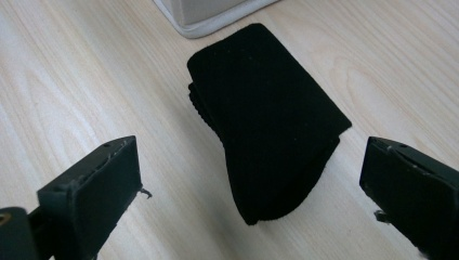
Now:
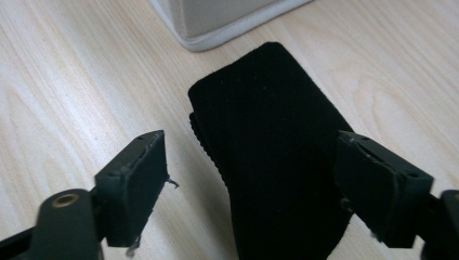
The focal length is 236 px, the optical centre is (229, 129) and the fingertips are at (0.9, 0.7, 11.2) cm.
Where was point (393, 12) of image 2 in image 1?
[362, 4]
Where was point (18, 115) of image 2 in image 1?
[38, 94]
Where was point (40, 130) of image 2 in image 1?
[57, 106]
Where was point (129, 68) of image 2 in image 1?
[134, 53]
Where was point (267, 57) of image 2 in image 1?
[253, 35]
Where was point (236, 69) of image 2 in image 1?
[226, 43]
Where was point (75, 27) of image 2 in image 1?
[85, 20]
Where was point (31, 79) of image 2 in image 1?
[48, 64]
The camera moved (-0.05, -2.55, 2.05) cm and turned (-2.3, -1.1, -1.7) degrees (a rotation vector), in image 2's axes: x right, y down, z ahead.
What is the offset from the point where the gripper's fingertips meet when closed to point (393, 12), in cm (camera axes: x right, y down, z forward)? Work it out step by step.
Match in image 1: (362, 4)
Lens distortion: small
With the camera's turn undone = (362, 4) rotated by (2.3, 1.1, 1.7) degrees = (375, -6)
Shift in x = 375 − 393 = -18 px
Pixels from centre = 375 − 229 = 146 px
Depth = (focal length × move right − pixels from centre × move ahead) ÷ shift = (236 × (-0.05) − 146 × 2.05) ÷ (-18) = (-11.8 − 299.3) ÷ (-18) = -311.1 ÷ (-18) = 17.3 cm
Right of the camera ≈ 12.2 cm
Down from the camera ≈ -8.7 cm
From the fingertips = (right, down, depth) − fingertips = (12.2, -8.7, 17.3) − (0.9, 0.7, 11.2) = (11.3, -9.4, 6.1) cm
Would closing now pinch that exact spot? no
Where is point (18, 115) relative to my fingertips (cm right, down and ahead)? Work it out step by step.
Match in image 1: (38, 94)
Lens distortion: small
With the camera's turn undone = (38, 94) rotated by (2.3, 1.1, 1.7) degrees = (45, 79)
Shift in y = 79 − 115 = -36 px
Pixels from centre = 79 − 129 = -50 px
Depth = (focal length × move down − pixels from centre × move ahead) ÷ shift = (236 × (-2.55) − (-50) × 2.05) ÷ (-36) = (-601.8 − (-102.5)) ÷ (-36) = -499.3 ÷ (-36) = 13.9 cm
Right of the camera = (x − centre x) × depth ÷ focal length = (18 − 229) × 13.9 ÷ 236 = -12.4 cm
Down from the camera = (y − centre y) × depth ÷ focal length = (115 − 129) × 13.9 ÷ 236 = -0.8 cm
From the fingertips = (right, down, depth) − fingertips = (-12.4, -0.8, 13.9) − (0.9, 0.7, 11.2) = (-13.3, -1.5, 2.7) cm
Would closing now pinch that exact spot? no
